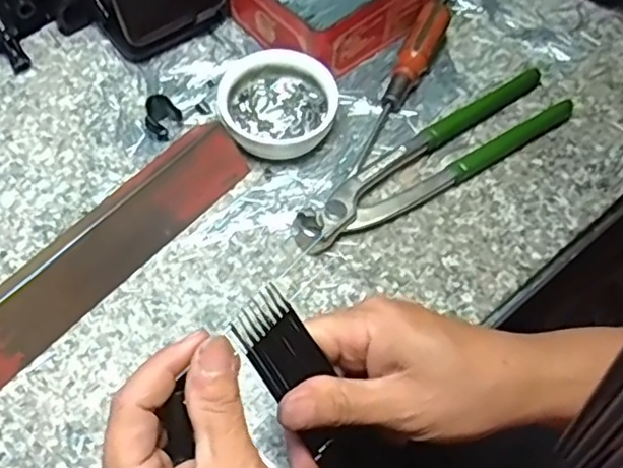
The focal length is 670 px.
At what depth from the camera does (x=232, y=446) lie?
0.241 metres

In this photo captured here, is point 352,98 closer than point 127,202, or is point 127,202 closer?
point 127,202

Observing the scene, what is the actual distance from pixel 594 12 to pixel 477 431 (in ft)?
1.170

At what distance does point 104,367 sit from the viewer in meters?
0.352

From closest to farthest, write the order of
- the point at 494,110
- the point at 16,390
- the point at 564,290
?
1. the point at 16,390
2. the point at 494,110
3. the point at 564,290

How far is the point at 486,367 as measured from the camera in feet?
0.933

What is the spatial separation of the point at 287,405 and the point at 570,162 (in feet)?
0.879

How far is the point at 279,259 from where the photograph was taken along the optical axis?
395 millimetres

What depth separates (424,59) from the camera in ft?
1.512

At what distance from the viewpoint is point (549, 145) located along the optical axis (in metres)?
0.453

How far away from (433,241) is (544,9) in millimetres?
217

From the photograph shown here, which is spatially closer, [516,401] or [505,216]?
[516,401]

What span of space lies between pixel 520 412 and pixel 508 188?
180mm

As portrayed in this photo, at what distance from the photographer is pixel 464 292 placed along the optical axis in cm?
39.0

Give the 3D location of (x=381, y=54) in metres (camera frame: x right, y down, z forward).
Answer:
(0.046, -0.119, 0.484)

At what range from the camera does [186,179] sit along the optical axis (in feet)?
1.336

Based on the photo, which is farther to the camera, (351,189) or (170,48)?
(170,48)

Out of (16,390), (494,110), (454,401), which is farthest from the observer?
(494,110)

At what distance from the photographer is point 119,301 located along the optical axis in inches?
14.73

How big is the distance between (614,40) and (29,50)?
0.407 metres

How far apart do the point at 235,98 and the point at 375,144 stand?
3.74 inches

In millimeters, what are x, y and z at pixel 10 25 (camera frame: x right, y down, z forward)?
(-202, -136, 459)

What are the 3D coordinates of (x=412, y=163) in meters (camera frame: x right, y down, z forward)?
(0.062, -0.041, 0.434)
